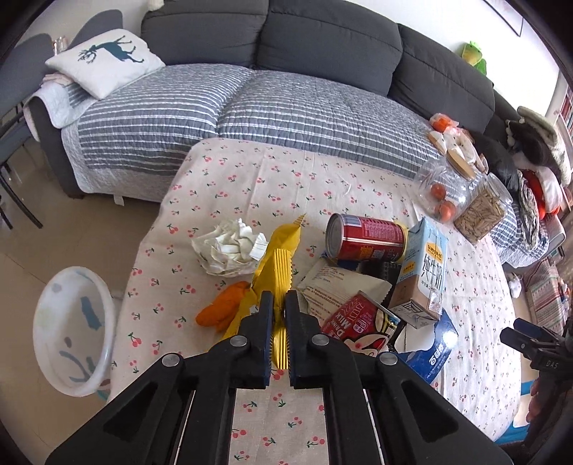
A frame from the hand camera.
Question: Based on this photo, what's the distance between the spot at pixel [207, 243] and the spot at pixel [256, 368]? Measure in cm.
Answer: 16.3 centimetres

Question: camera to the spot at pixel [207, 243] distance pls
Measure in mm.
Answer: 208 millimetres

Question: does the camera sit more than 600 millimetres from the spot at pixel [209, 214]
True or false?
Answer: false

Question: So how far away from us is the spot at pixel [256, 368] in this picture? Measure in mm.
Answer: 63 millimetres

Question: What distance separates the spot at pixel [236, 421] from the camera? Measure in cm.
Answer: 15.1 centimetres

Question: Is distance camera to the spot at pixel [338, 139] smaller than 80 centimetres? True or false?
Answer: true

